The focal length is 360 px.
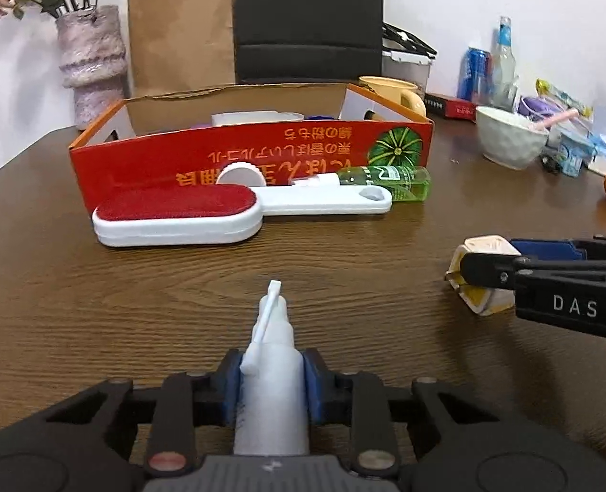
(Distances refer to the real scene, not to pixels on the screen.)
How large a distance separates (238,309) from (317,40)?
1.752ft

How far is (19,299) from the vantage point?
195 millimetres

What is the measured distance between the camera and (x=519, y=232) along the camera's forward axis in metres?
0.299

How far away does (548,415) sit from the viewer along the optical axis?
14.3cm

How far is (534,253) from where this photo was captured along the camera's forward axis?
0.638 ft

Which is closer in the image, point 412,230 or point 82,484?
point 82,484

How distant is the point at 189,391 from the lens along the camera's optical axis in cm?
8.5

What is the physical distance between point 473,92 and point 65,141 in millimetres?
844

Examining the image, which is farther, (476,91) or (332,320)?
(476,91)

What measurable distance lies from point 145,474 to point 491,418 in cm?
8.0

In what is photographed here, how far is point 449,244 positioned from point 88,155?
0.995 ft

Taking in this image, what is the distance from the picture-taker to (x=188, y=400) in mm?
80

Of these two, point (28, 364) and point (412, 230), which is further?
point (412, 230)

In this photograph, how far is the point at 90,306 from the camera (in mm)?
196

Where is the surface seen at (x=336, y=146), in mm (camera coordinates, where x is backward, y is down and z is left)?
(-304, -88, -30)

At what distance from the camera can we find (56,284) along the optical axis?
0.690 feet

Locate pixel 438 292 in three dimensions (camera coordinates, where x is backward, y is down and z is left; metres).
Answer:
(-0.223, 0.029, -0.090)
